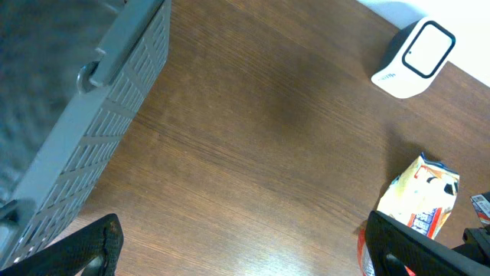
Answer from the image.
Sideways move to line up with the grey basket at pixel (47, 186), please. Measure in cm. 12cm to the left
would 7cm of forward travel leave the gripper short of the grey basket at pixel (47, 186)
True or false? False
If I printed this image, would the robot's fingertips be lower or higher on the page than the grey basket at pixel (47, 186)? Lower
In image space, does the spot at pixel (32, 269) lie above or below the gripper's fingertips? Below
